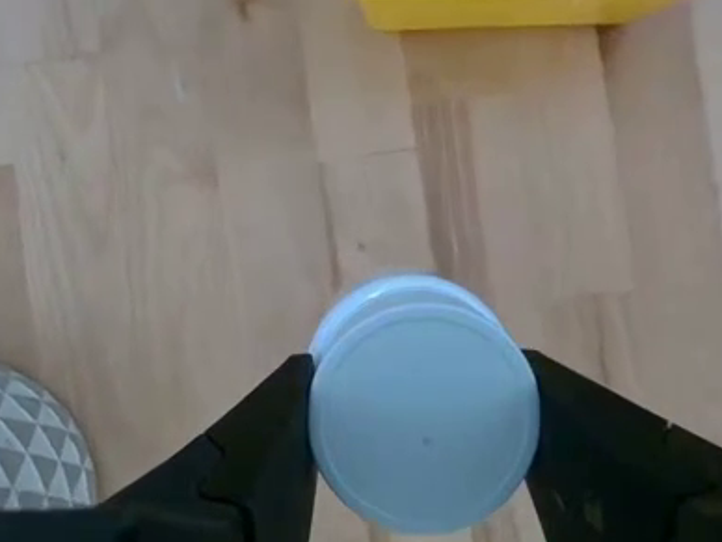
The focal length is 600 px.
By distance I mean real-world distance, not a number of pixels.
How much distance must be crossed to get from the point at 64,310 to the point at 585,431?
0.26 meters

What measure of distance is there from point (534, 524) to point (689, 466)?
239 millimetres

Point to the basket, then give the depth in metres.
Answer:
(520, 2), 0.243 metres

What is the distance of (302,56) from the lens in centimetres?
28.2

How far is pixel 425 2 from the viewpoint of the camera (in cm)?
23.6

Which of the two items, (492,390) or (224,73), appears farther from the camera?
(224,73)

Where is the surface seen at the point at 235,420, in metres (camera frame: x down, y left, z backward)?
(0.019, 0.016, -0.079)

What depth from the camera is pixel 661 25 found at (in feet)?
0.95

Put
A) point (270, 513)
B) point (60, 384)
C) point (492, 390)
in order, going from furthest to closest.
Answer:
point (60, 384)
point (492, 390)
point (270, 513)

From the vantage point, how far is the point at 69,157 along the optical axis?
275 mm

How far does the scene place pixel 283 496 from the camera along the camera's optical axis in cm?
7.4

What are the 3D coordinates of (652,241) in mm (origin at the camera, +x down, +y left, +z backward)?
(-14, -137, -285)

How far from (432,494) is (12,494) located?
17.6 centimetres

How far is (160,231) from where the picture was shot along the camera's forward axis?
276 mm

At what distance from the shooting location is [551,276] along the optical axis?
283 millimetres

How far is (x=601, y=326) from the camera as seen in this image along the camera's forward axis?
0.28 m

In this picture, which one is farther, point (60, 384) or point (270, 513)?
point (60, 384)

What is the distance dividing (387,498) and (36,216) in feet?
0.81
